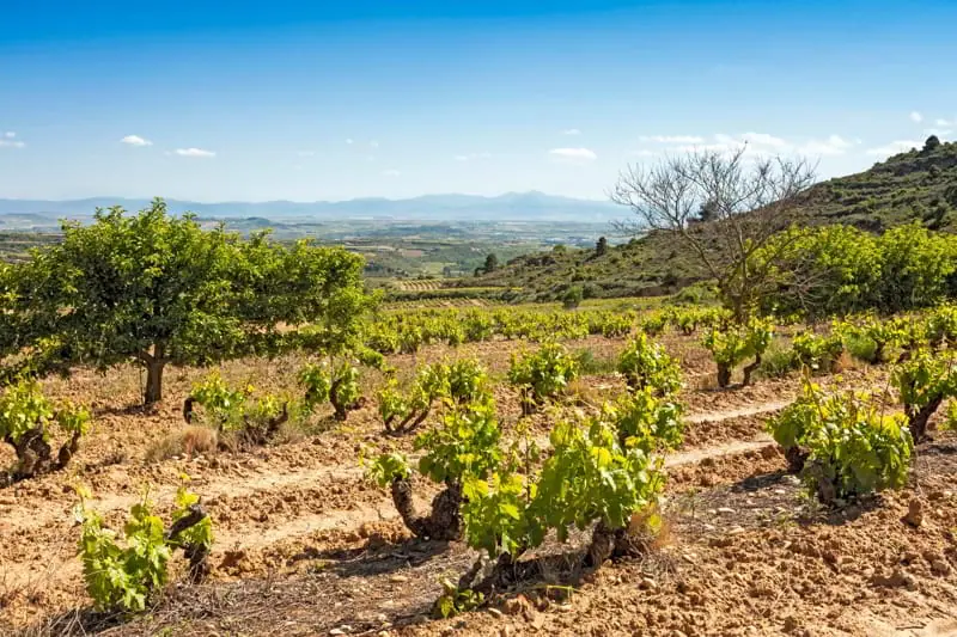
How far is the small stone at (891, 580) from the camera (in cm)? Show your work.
Edge pixels: (870, 578), (918, 582)
Physical span ≈ 32.4 cm
Apparent span = √((918 - 870)² + (582 - 578)²) = 48 px
Focal length ≈ 680 px
Depth = focal length · physical span / apparent span = 680 · 32.4 / 48 = 459.0 cm
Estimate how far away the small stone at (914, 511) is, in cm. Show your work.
Edge pixels: (913, 498), (913, 527)
Physical span ≈ 24.1 cm
Apparent span = 527 - 498 = 29 px
Depth = focal length · physical span / apparent span = 680 · 24.1 / 29 = 565.1 cm
